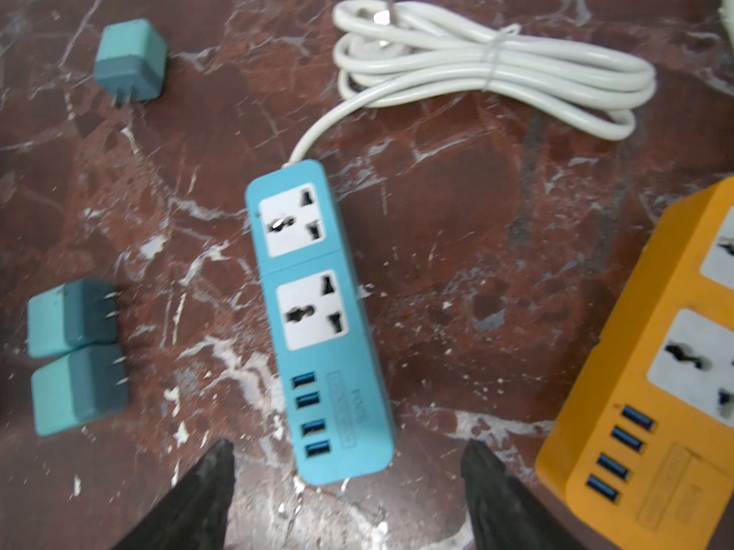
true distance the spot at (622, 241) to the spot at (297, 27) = 25.7 cm
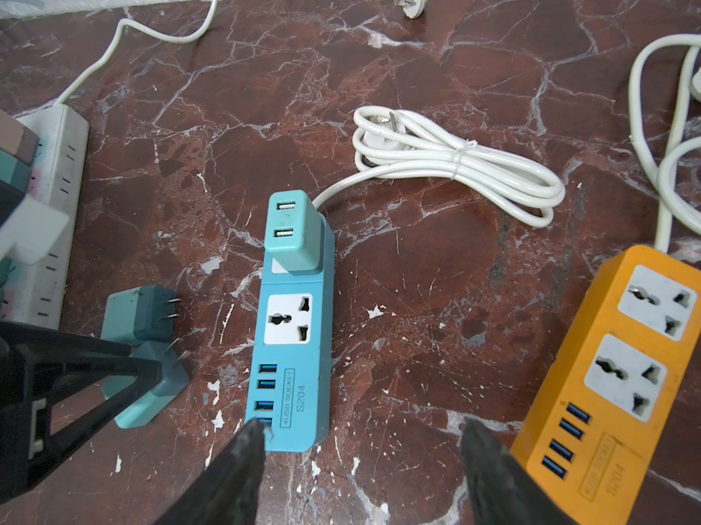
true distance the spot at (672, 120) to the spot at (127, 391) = 46.8 cm
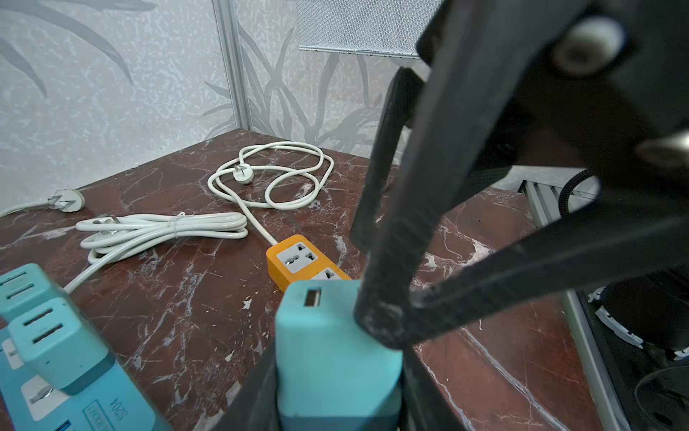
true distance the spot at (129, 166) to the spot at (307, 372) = 62.0 cm
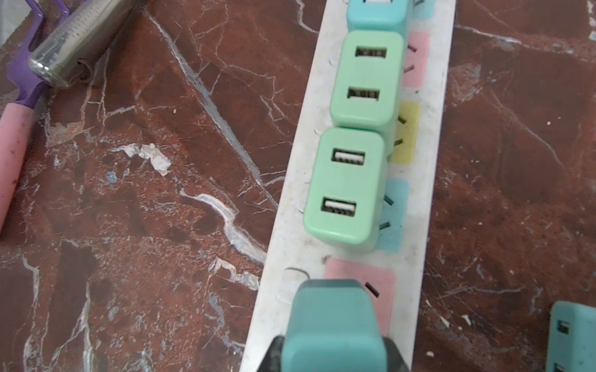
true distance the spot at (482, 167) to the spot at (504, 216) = 2.9 cm
